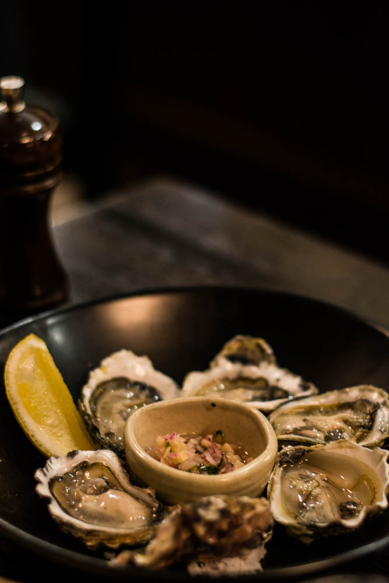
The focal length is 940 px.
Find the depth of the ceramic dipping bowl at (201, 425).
48.6 centimeters
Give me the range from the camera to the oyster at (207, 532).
40.0 centimeters
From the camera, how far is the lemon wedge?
49.6 centimeters
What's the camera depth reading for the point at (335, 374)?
54.6 centimeters
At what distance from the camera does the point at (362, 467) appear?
45.4 centimeters
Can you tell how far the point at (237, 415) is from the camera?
48.0 centimeters
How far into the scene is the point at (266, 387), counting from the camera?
53.8 centimeters
